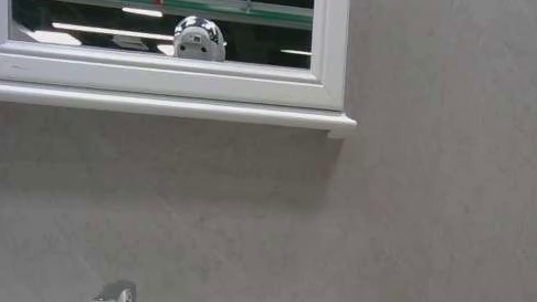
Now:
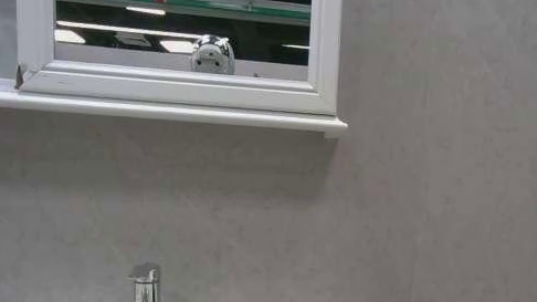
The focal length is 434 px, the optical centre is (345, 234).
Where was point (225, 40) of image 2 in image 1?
[215, 24]
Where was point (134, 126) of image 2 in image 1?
[108, 122]
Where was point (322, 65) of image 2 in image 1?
[327, 52]
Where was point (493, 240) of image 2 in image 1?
[517, 255]
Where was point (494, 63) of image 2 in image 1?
[519, 56]
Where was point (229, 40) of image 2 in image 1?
[218, 22]
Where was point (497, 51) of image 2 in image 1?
[523, 42]
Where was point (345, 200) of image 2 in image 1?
[350, 209]
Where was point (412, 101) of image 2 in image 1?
[428, 97]
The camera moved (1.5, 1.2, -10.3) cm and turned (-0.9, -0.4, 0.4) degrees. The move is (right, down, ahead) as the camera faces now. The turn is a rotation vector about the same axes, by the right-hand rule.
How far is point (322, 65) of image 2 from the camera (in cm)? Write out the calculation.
Same point in image 1: (327, 52)
Lens distortion: small
Without the rotation = (327, 52) rotated by (0.9, 0.4, -0.4) degrees = (329, 44)
Parallax in y = 44 - 65 = -21 px
Pixels from centre = 44 - 234 = -190 px
Depth = (focal length * move down - pixels from centre * move ahead) / parallax = (434 * 1.2 - (-190) * (-10.3)) / (-21) = (520.8 - 1957) / (-21) = -1436.2 / (-21) = 68.4 cm
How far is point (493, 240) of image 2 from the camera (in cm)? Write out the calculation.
Same point in image 1: (517, 255)
Lens distortion: small
Without the rotation = (517, 255) rotated by (0.9, 0.4, -0.4) degrees = (521, 247)
Parallax in x = 521 - 493 = 28 px
Pixels from centre = 521 - 345 = 176 px
Depth = (focal length * move right - pixels from centre * move ahead) / parallax = (434 * 1.5 - 176 * (-10.3)) / 28 = (651 - (-1812.8)) / 28 = 2463.8 / 28 = 88.0 cm
